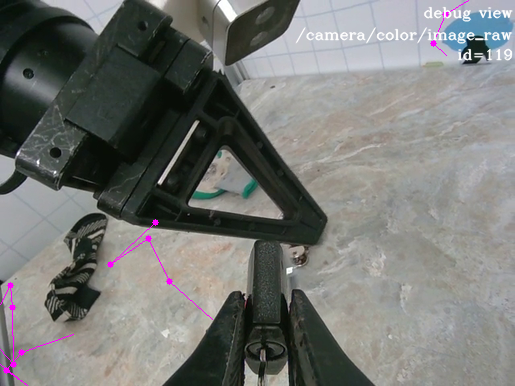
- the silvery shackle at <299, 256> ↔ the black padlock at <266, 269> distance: 10 inches
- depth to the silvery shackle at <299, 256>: 13 inches
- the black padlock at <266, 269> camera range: 4 inches
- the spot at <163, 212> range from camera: 5 inches
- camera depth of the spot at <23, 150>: 4 inches
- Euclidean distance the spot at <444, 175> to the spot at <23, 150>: 14 inches
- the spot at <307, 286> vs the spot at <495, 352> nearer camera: The spot at <495, 352>
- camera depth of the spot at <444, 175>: 13 inches
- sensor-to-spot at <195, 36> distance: 6 inches
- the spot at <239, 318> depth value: 3 inches
